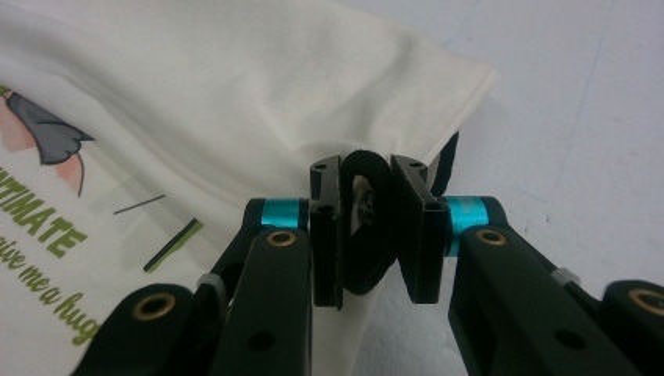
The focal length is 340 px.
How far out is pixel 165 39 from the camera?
19.6 cm

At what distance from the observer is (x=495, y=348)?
0.201 feet

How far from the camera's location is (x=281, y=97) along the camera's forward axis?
0.176 metres

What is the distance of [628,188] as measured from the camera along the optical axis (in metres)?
0.138

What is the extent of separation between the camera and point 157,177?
0.140m

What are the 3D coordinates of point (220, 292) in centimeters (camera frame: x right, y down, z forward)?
(-2.1, 2.0, 6.4)

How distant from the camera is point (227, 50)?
0.635ft

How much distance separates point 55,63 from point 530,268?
23.2 cm

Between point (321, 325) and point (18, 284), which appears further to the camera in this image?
point (18, 284)

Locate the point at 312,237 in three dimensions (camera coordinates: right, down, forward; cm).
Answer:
(-0.4, 1.1, 7.7)

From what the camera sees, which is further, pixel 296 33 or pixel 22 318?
pixel 296 33

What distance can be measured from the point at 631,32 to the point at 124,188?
0.278 metres

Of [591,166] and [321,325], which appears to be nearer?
[321,325]

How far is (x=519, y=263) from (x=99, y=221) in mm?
143

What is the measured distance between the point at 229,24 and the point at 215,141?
91mm

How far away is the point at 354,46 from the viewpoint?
0.622 feet

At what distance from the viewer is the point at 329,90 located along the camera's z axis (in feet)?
0.582
